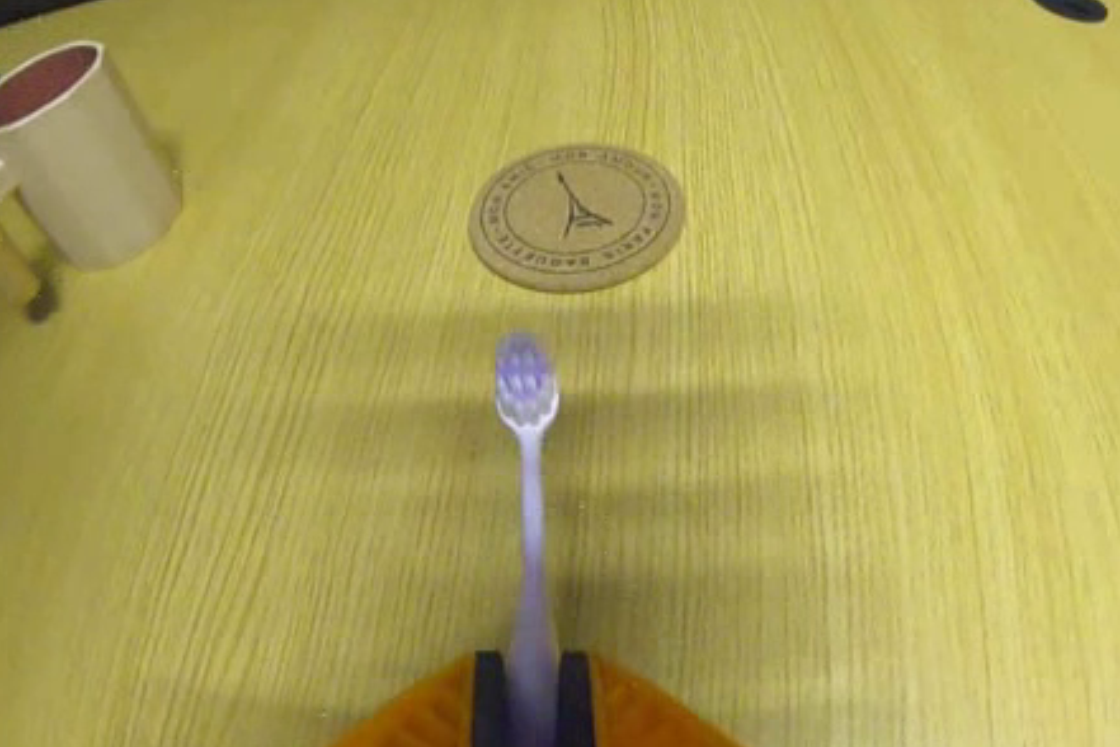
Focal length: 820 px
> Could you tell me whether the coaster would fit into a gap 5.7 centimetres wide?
No
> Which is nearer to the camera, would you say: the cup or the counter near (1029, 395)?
counter
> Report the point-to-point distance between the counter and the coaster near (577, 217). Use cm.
20
